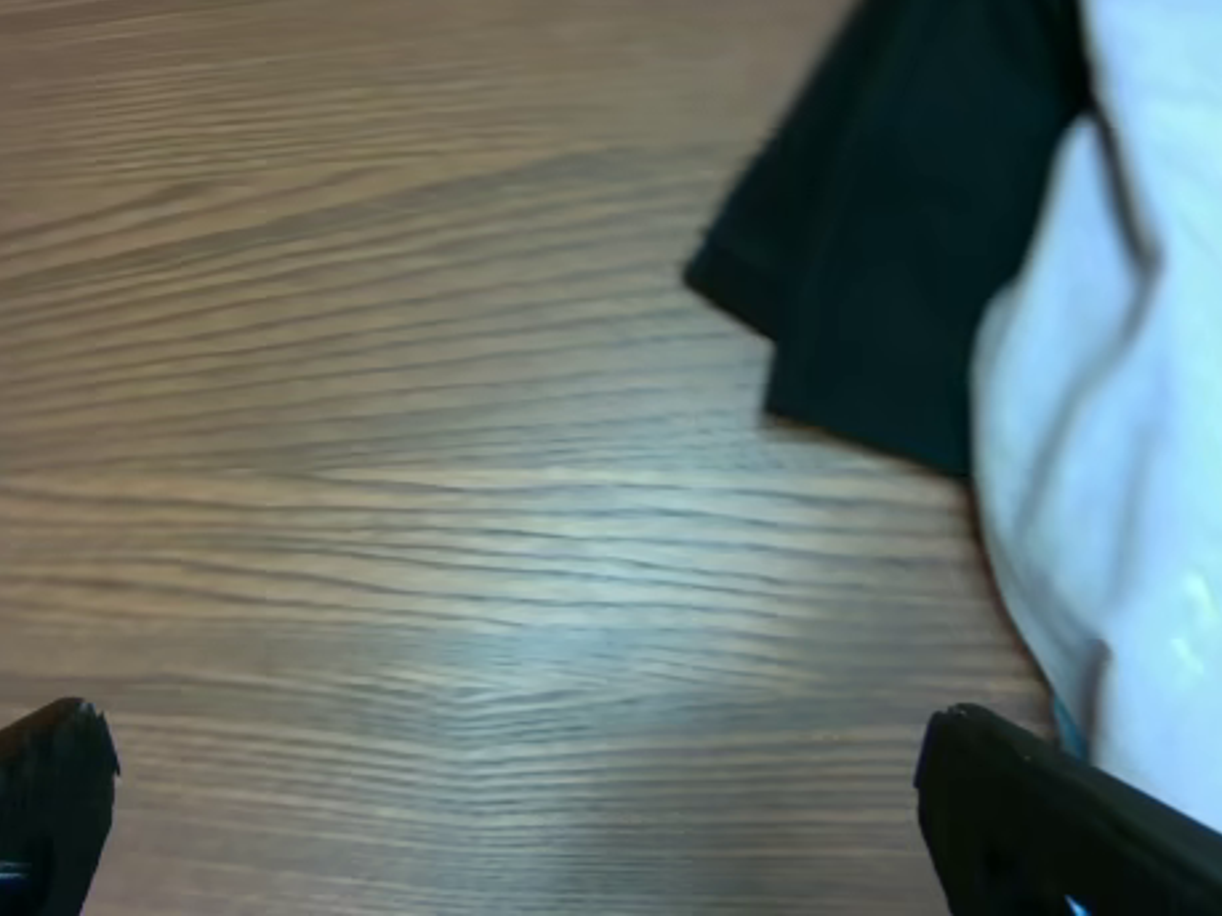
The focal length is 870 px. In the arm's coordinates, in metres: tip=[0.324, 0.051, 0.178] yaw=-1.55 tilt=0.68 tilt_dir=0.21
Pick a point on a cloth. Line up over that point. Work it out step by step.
Cloth: at (1175, 347)
Where the gripper would land: (604, 678)
Offset right in the image: about 0.147 m
Offset up in the image: about 0.083 m
Image right, in the arm's axes = (cos(yaw), sin(yaw)) = (cos(-1.55), sin(-1.55)) = (0.021, -1.000)
Image up, in the arm's axes = (-sin(yaw), cos(yaw)) = (1.000, 0.021)
Move = offset right * image right + offset up * image up = 0.147 * (0.021, -1.000) + 0.083 * (1.000, 0.021) = (0.086, -0.145) m
New position = tip + move = (0.324, 0.051) + (0.086, -0.145) = (0.410, -0.094) m
Length of the move = sqrt(0.086^2 + (-0.145)^2) = 0.169 m
Lined up to begin with (within 0.02 m)? 0.169 >= 0.02, so no
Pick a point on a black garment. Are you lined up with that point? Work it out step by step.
Black garment: at (869, 240)
Where the gripper would land: (604, 678)
Offset right in the image: about 0.089 m
Offset up in the image: about 0.138 m
Image right, in the arm's axes = (cos(yaw), sin(yaw)) = (cos(-1.55), sin(-1.55)) = (0.021, -1.000)
Image up, in the arm's axes = (-sin(yaw), cos(yaw)) = (1.000, 0.021)
Move = offset right * image right + offset up * image up = 0.089 * (0.021, -1.000) + 0.138 * (1.000, 0.021) = (0.140, -0.086) m
New position = tip + move = (0.324, 0.051) + (0.140, -0.086) = (0.464, -0.035) m
Length of the move = sqrt(0.140^2 + (-0.086)^2) = 0.164 m
Lined up (within 0.02 m)? 0.164 >= 0.02, so no
